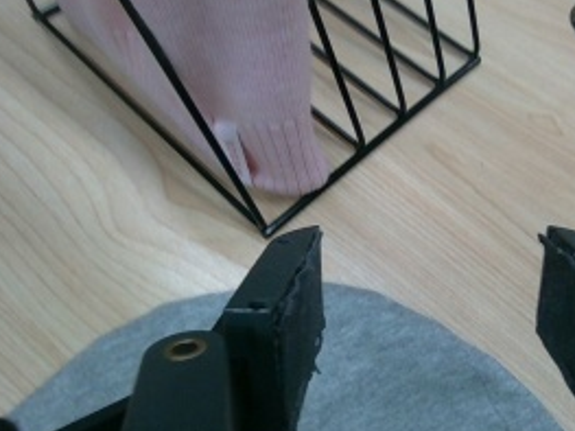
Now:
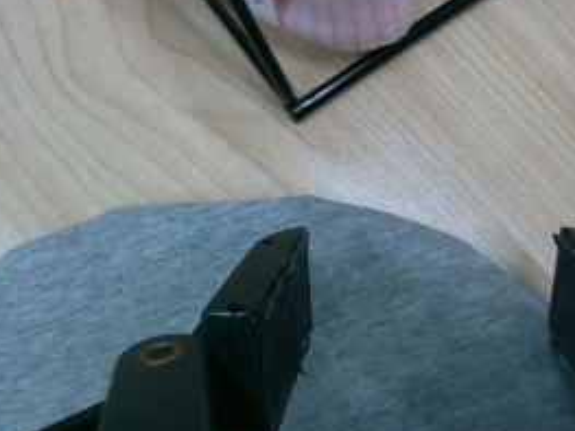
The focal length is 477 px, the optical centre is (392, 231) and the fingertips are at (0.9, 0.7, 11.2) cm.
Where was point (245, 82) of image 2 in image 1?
[231, 218]
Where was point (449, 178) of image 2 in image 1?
[364, 259]
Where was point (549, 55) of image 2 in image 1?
[410, 182]
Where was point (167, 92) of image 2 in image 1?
[182, 232]
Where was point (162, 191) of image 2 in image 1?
[189, 292]
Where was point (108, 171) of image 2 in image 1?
[149, 284]
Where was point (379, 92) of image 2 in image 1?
[314, 216]
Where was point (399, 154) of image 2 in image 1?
[332, 250]
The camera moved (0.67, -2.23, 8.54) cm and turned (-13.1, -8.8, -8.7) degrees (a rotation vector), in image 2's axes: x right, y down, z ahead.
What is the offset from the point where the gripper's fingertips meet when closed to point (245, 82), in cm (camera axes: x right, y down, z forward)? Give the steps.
Match in image 1: (231, 218)
Lens distortion: small
Without the rotation = (231, 218) rotated by (13.1, 8.8, 8.7) degrees = (317, 90)
Disparity in x = 317 - 245 = 72 px
Pixels from centre = 317 - 392 = -75 px
Depth = (focal length * move right - pixels from centre * move ahead) / disparity = (477 * 0.67 - (-75) * 8.54) / 72 = (319.59 - (-640.5)) / 72 = 960.09 / 72 = 13.3 cm
Right of the camera = (x - centre x) * depth / focal length = (245 - 392) * 13.3 / 477 = -4.1 cm
Down from the camera = (y - centre y) * depth / focal length = (82 - 231) * 13.3 / 477 = -4.2 cm
From the fingertips = (right, down, depth) - fingertips = (-4.1, -4.2, 13.3) - (0.9, 0.7, 11.2) = (-5.0, -4.9, 2.1) cm
Between the fingers? no
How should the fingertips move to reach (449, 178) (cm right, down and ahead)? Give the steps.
Match in image 1: (364, 259)
Lens distortion: small
Without the rotation = (364, 259) rotated by (13.1, 8.8, 8.7) degrees = (442, 150)
Disparity in y = 150 - 178 = -28 px
Pixels from centre = 150 - 231 = -81 px
Depth = (focal length * move down - pixels from centre * move ahead) / disparity = (477 * (-2.23) - (-81) * 8.54) / (-28) = (-1063.71 - (-691.74)) / (-28) = -371.97 / (-28) = 13.3 cm
Right of the camera = (x - centre x) * depth / focal length = (449 - 392) * 13.3 / 477 = 1.6 cm
Down from the camera = (y - centre y) * depth / focal length = (178 - 231) * 13.3 / 477 = -1.5 cm
From the fingertips = (right, down, depth) - fingertips = (1.6, -1.5, 13.3) - (0.9, 0.7, 11.2) = (0.7, -2.2, 2.1) cm
Between the fingers? no
